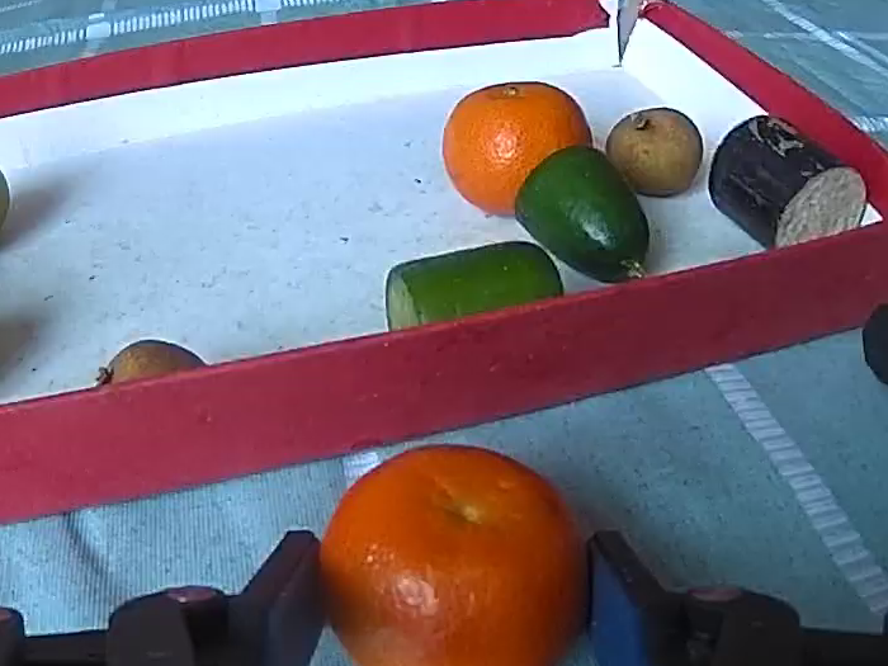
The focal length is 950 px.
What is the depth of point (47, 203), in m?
0.290
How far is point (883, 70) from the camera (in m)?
0.404
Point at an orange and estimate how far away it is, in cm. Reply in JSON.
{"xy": [453, 558], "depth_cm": 13.9}
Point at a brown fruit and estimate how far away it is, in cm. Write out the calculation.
Position in the image: (657, 146)
Edges: (653, 108), (653, 195)
Size in the image = 195 − 108 = 87 px
Actual size ≈ 2.7 cm
Depth = focal length × actual size / size in the image = 950 × 2.7 / 87 = 29.5 cm
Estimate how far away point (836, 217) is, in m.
0.246
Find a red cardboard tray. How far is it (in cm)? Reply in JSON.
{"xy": [269, 163], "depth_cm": 31.1}
